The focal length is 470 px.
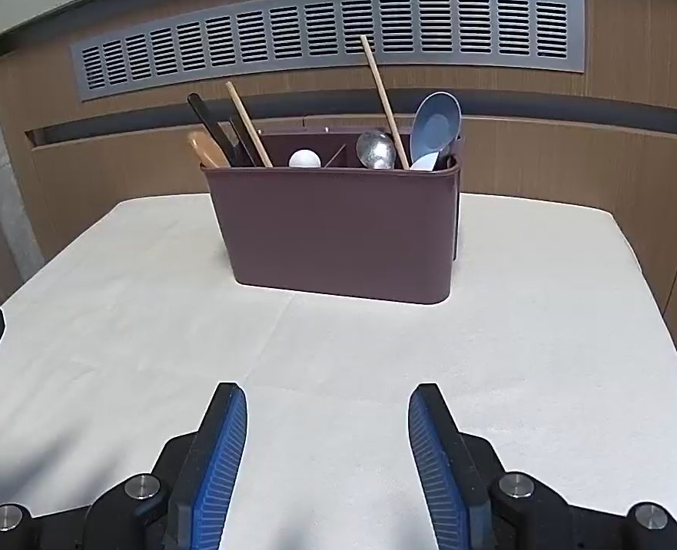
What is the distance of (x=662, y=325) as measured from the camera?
0.947 feet

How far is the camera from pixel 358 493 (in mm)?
217

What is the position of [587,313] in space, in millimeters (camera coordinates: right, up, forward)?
(182, -28, 312)

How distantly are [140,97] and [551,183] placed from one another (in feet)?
1.571

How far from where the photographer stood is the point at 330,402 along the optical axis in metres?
0.271

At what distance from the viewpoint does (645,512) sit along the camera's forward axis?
0.063 metres

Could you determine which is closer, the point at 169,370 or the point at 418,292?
the point at 169,370

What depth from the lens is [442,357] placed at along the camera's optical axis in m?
0.293

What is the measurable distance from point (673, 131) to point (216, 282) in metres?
0.484

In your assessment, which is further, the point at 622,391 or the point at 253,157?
the point at 253,157

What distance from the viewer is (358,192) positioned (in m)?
0.305

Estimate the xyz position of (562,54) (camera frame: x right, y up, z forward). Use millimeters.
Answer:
(215, 209, 379)

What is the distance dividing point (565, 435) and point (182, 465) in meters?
0.219

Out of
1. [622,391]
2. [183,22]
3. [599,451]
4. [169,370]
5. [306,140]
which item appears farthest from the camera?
[183,22]

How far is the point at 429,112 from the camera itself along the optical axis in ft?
1.081

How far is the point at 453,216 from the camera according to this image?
1.010 ft

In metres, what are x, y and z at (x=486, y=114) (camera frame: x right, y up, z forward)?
(0.150, 0.161, 0.443)

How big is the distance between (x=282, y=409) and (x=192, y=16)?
1.372 feet

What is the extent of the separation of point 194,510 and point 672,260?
1.845 feet

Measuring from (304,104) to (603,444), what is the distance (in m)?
0.420

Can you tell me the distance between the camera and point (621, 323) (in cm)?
29.7

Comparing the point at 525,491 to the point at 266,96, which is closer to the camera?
the point at 525,491

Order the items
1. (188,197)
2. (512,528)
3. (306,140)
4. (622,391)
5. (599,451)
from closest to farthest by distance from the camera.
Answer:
1. (512,528)
2. (599,451)
3. (622,391)
4. (306,140)
5. (188,197)
